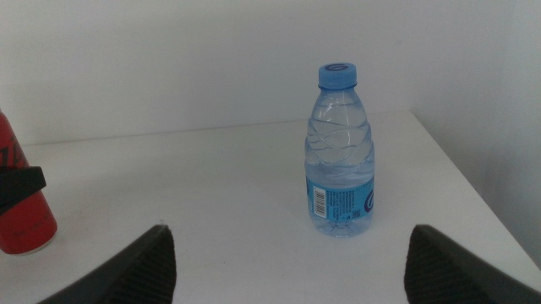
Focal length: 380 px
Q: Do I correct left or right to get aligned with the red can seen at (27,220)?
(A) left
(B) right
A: A
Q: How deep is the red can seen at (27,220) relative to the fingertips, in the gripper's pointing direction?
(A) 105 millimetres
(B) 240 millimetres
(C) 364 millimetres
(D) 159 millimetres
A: B
